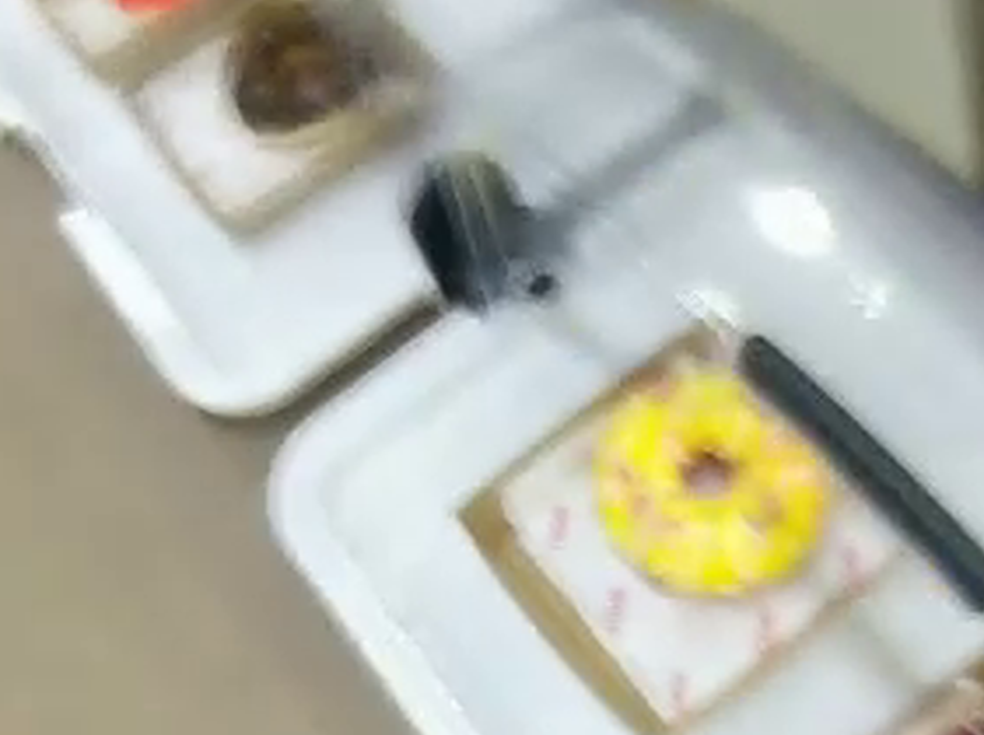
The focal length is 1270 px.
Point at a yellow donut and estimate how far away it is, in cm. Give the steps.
Position in the image: (712, 495)
Opposite edges: (620, 405), (789, 573)
Apparent span = √((789 - 620)² + (573 - 405)²) = 238 px
Real span ≈ 9.7 cm
Distance from the camera = focal length · real span / apparent span = 1270 · 9.7 / 238 = 51.8 cm
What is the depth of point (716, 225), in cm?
55.9
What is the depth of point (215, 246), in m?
0.640
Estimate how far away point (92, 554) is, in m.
0.598
